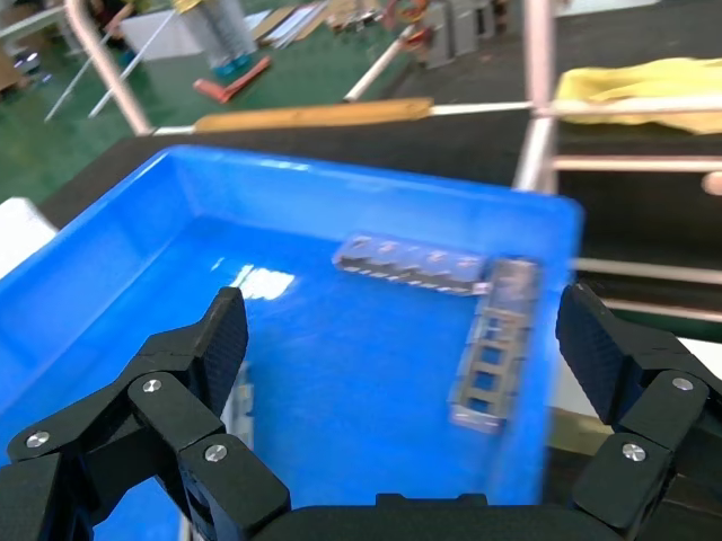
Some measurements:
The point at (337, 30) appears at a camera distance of 394 cm.
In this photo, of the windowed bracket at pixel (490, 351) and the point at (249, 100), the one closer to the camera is the windowed bracket at pixel (490, 351).
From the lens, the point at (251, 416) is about 33 cm away.
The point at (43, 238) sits 49 cm from the camera.
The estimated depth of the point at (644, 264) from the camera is 113 cm.
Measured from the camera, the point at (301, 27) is 399 cm away.
